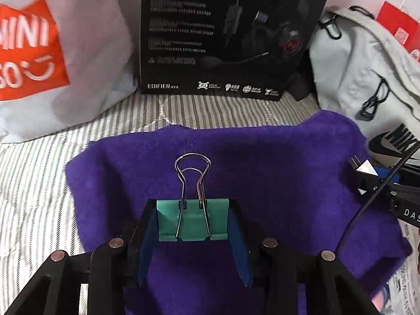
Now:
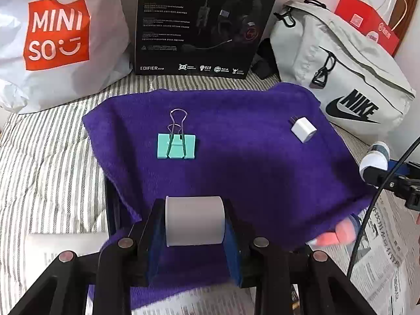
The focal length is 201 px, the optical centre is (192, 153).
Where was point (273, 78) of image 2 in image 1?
[309, 99]
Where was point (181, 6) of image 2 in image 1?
[203, 3]
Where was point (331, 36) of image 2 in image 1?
[385, 57]
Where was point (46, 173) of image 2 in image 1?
[29, 231]
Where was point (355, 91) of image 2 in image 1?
[402, 125]
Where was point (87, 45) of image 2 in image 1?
[63, 65]
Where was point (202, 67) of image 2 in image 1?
[228, 86]
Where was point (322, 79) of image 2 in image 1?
[370, 110]
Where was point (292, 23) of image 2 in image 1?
[338, 35]
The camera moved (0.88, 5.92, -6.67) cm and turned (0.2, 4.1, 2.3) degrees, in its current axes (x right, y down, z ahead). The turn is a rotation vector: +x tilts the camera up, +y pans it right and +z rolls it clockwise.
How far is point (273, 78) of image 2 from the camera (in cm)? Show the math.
Same point in image 1: (309, 99)
Lens distortion: too large to triangulate
Depth ≈ 39.3 cm
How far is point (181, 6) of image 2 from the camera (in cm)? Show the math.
Same point in image 1: (203, 3)
Lens distortion: too large to triangulate
Depth ≈ 22.7 cm
